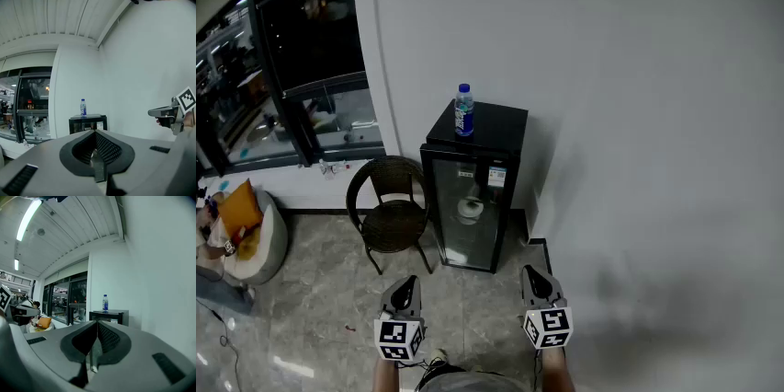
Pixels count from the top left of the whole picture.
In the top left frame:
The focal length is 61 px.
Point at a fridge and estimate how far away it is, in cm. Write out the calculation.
Location: (86, 123)
Endpoints: (69, 125), (107, 120)
Span in pixels = √((107 − 69)² + (125 − 120)²) = 38 px
Real span ≈ 37.7 cm
Distance from the camera = focal length × real span ÷ span in pixels = 61 × 37.7 ÷ 38 = 60.5 cm
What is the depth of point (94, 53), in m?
1.371
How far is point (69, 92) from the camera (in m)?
1.008
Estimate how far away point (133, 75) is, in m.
0.694
